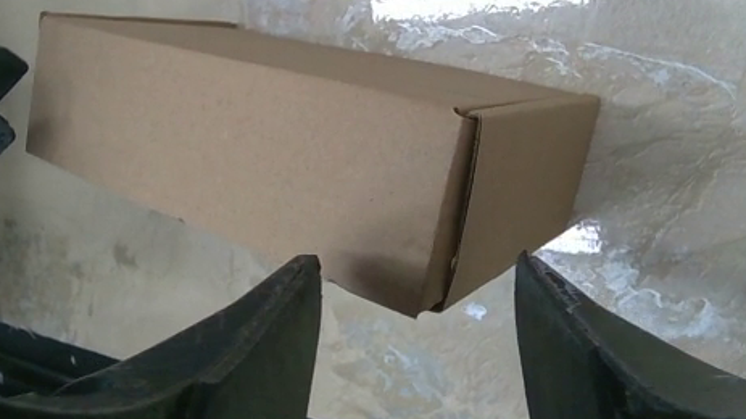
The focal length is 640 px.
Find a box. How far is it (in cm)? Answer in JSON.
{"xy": [410, 173], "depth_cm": 15.1}
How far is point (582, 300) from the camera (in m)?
0.11
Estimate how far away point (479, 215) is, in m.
0.16
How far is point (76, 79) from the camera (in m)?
0.22
